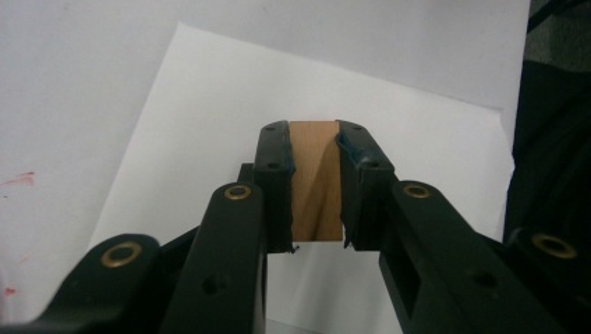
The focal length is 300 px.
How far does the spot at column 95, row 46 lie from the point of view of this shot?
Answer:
Maybe 136 mm.
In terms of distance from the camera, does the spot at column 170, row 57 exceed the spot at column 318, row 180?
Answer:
Yes
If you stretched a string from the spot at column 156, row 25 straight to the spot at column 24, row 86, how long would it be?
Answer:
I get 62 mm.
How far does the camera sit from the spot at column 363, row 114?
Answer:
Roughly 133 mm from the viewpoint.
